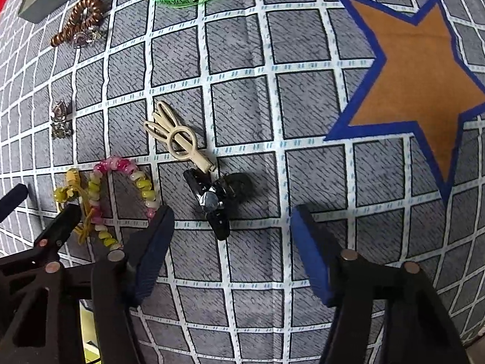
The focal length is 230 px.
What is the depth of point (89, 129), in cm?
15.4
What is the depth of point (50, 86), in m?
0.17
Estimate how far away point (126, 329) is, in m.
0.04
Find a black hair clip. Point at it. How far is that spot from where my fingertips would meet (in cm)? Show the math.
Where the fingertips would meet: at (233, 215), depth ≈ 12.9 cm
Black hair clip: at (234, 187), depth ≈ 12.1 cm
Forward = object depth - fingertip depth = 12.1 - 12.9 = -0.8 cm
Right of the fingertips ≈ 0.0 cm
Down from the fingertips ≈ -1.8 cm
Straight-line distance = √(forward² + right² + down²) = √((-0.8)² + 0.0² + (-1.8)²) = 2.0 cm
